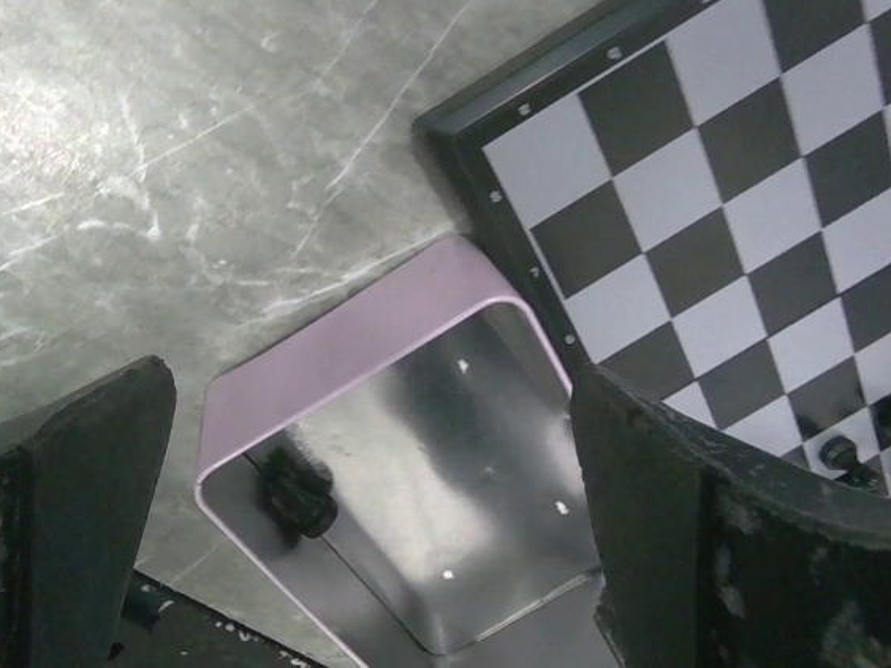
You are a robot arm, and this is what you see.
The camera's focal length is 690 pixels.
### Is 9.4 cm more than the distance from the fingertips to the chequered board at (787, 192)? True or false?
False

